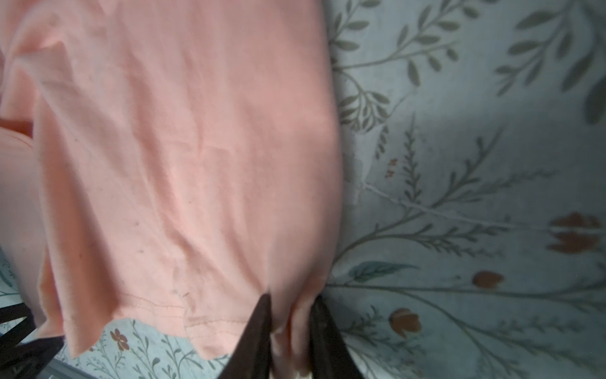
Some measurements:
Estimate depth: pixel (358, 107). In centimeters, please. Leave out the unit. 7.4
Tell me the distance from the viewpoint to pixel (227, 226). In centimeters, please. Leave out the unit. 9.3
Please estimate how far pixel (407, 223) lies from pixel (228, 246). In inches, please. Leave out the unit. 2.9
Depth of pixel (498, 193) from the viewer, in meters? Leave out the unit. 0.066
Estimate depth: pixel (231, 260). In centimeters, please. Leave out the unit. 9.6
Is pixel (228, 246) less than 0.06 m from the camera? no
